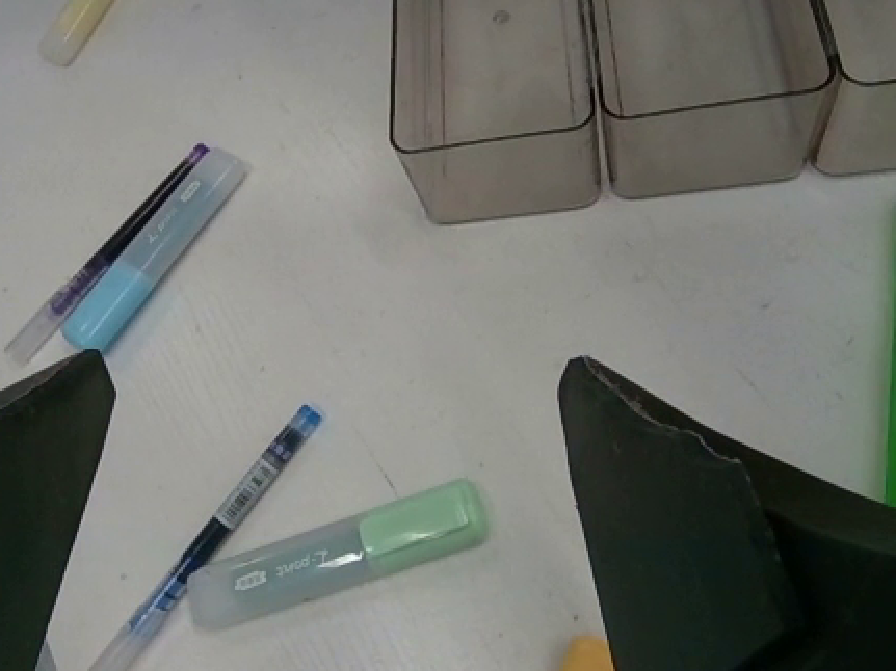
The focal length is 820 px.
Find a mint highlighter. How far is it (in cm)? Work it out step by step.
Position in the image: (350, 555)
Endpoints: (190, 605), (486, 506)
Apparent span = √((486 - 190)² + (605 - 506)²) = 312 px
Real span ≈ 12.2 cm
Depth = focal length · real span / apparent span = 820 · 12.2 / 312 = 32.1 cm
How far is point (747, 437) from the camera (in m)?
0.290
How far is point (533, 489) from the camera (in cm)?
30.4
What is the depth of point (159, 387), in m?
0.370
